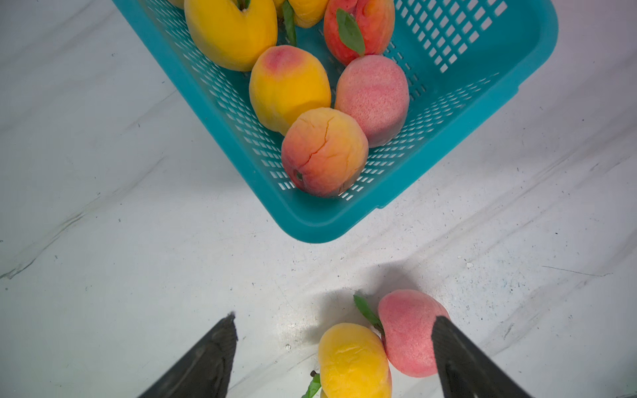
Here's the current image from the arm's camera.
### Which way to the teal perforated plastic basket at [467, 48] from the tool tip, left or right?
Should be right.

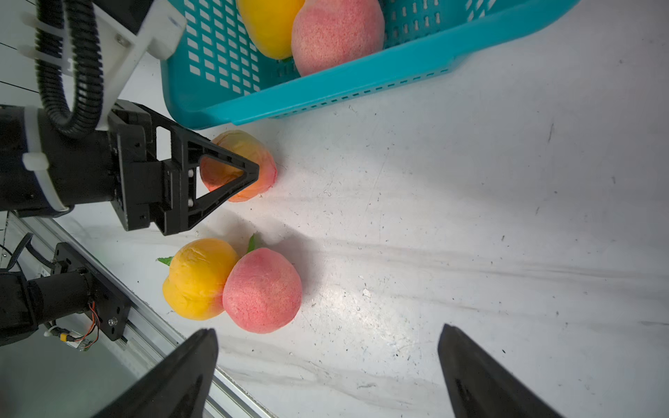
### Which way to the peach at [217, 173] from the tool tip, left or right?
Should be left.

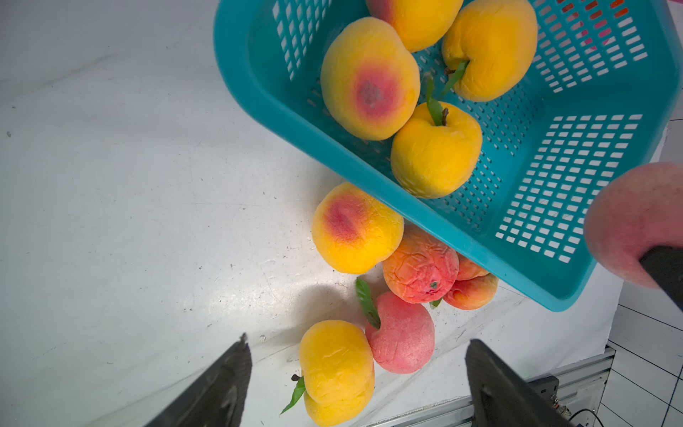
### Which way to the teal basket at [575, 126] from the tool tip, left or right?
Should be right.

